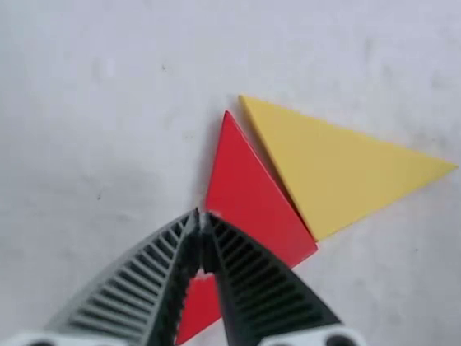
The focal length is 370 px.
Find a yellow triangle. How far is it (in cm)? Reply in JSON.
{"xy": [341, 173], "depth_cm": 15.0}
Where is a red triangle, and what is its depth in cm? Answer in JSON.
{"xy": [244, 195], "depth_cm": 14.9}
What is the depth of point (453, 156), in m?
0.163
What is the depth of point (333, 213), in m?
0.148
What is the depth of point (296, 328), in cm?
8.2
